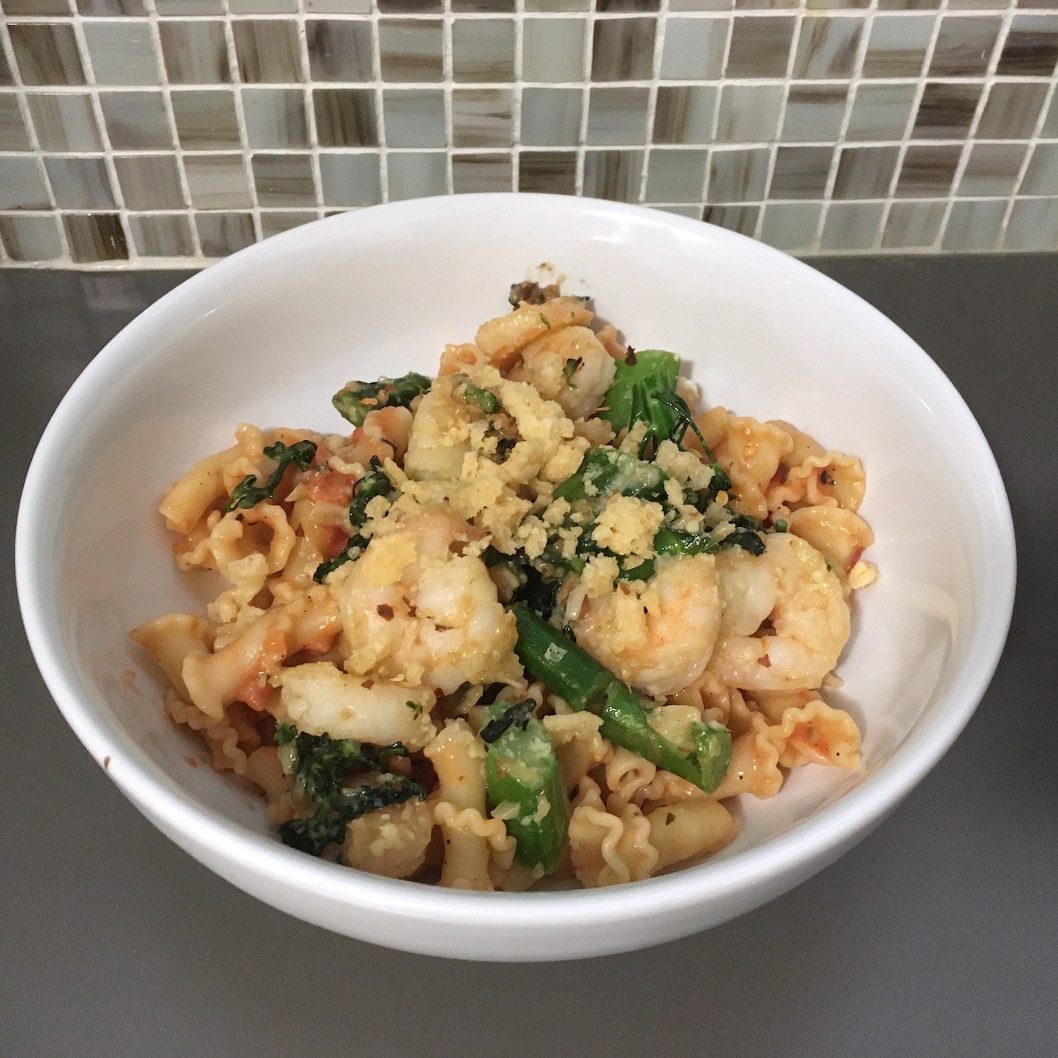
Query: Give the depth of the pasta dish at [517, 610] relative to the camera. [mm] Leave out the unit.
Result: 311
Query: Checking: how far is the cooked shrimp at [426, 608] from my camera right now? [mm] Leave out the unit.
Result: 300
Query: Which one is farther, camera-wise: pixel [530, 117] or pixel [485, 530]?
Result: pixel [530, 117]
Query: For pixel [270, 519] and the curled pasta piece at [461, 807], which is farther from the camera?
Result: pixel [270, 519]
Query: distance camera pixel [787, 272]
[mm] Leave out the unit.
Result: 342
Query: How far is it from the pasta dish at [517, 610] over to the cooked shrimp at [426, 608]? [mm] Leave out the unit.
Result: 21
